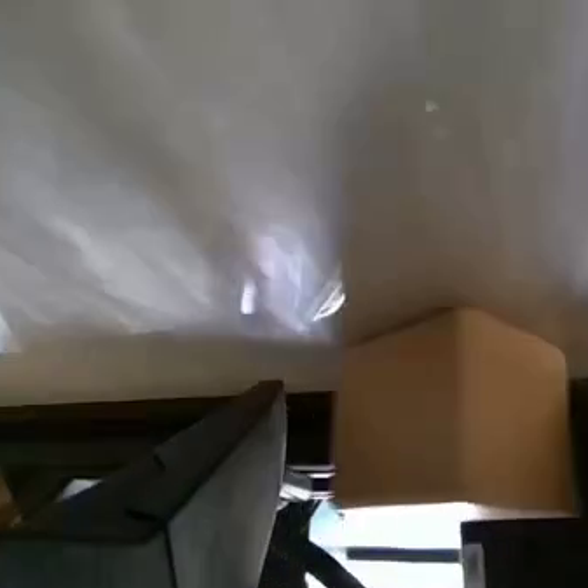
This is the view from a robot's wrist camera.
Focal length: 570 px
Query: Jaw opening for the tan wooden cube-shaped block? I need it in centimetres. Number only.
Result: 2.8
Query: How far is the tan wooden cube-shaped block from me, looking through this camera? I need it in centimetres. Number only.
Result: 8.5
